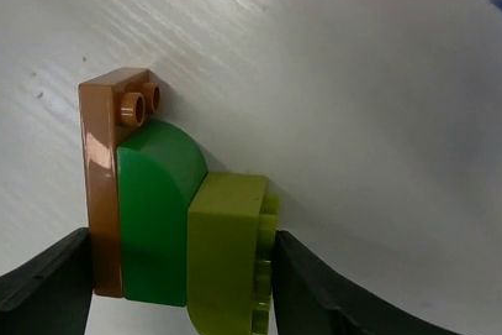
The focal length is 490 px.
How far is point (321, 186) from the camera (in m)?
0.151
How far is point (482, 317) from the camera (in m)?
0.154
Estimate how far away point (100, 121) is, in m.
0.126
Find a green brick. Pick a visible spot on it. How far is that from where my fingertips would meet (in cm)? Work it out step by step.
Where the fingertips would meet: pixel (181, 240), depth ≈ 14.9 cm
Green brick: pixel (160, 162), depth ≈ 12.7 cm
Ahead = object depth − fingertip depth = 12.7 − 14.9 = -2.2 cm
Right of the fingertips ≈ -0.5 cm
Down from the fingertips ≈ -2.3 cm
Distance = √(ahead² + right² + down²) = √((-2.2)² + (-0.5)² + (-2.3)²) = 3.2 cm
